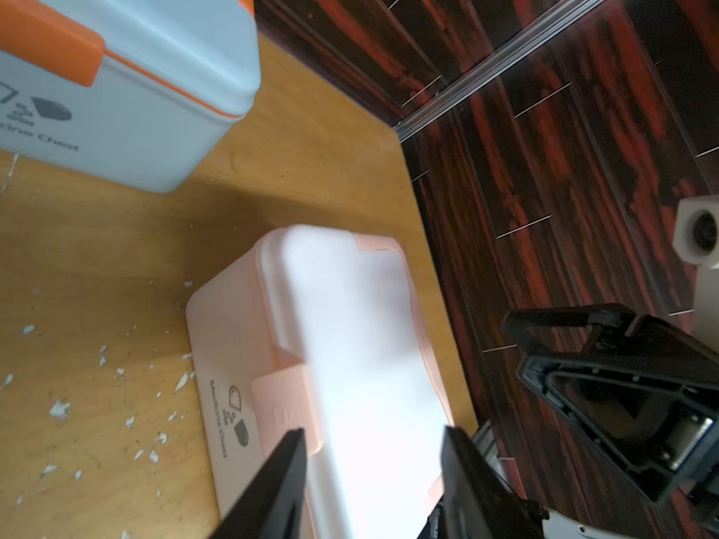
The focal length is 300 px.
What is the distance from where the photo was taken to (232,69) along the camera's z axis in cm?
19.6

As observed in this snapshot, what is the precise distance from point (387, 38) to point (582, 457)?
0.842 metres

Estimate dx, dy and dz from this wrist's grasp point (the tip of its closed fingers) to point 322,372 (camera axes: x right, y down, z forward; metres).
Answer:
(-0.024, 0.004, 0.080)

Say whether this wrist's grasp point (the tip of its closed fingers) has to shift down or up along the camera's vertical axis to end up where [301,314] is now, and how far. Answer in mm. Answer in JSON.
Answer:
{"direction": "up", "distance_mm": 27}

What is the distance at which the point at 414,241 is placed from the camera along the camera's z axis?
683mm

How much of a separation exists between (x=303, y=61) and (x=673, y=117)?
65.0 centimetres

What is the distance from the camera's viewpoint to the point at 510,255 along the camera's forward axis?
65.9 cm

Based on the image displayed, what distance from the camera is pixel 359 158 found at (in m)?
0.614

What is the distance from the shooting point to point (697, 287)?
170 millimetres

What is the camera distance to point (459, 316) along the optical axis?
2.389ft

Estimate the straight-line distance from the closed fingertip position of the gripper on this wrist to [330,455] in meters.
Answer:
0.086

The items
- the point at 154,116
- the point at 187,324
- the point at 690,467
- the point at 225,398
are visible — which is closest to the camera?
the point at 690,467

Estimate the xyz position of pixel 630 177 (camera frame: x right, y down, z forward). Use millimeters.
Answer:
(489, -156, 531)

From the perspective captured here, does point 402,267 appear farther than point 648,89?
No

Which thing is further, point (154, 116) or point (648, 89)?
point (648, 89)

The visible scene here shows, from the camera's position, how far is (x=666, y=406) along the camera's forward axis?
0.145m

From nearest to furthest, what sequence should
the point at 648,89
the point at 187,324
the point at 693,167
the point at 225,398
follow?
1. the point at 225,398
2. the point at 187,324
3. the point at 693,167
4. the point at 648,89

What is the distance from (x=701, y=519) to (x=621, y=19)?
76.1 cm

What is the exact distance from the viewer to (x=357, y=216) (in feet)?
1.773

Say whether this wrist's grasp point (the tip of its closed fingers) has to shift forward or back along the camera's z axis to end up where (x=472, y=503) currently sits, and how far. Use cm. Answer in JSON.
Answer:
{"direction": "back", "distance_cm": 2.0}

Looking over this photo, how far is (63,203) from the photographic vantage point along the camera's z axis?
237 mm

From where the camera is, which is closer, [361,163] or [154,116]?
[154,116]

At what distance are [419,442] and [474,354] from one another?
0.535 m

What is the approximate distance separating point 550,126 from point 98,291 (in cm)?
76.3

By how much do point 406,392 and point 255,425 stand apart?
0.356 ft

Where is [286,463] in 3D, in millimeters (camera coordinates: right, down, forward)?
(-17, 44, 74)

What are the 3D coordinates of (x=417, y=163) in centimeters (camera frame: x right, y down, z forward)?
(15.9, -26.7, 81.5)
